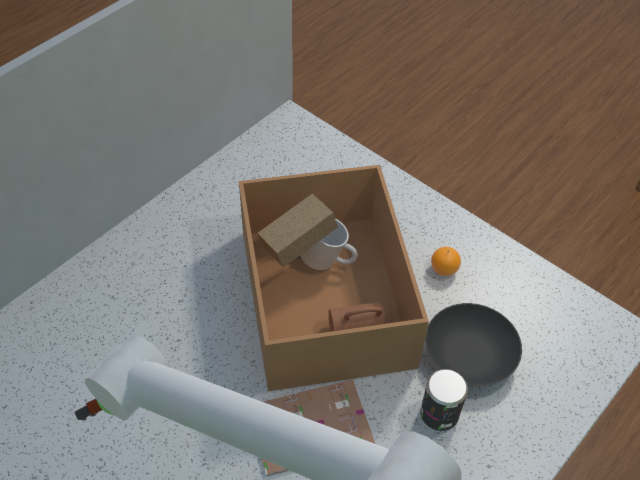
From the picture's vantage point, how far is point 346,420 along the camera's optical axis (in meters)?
1.54

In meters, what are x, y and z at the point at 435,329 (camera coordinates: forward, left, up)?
(1.659, -0.233, -0.180)

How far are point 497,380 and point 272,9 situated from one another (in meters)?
0.95

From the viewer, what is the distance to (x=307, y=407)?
1560 mm

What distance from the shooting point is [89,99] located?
156.8cm

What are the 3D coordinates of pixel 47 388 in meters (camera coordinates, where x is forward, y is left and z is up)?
(1.586, 0.524, -0.286)

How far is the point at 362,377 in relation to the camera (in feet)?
5.30

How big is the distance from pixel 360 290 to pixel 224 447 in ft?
1.45

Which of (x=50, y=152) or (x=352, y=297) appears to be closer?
(x=50, y=152)

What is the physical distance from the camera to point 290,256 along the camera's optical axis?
164.6 centimetres

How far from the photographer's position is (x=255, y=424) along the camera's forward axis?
2.886ft

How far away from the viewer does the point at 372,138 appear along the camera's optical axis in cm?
319.7

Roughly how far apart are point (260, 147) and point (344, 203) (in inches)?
12.45

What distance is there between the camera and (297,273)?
5.794ft

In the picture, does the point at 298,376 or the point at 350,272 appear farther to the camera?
the point at 350,272

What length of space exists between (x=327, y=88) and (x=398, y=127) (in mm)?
357

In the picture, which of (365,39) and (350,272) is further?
(365,39)
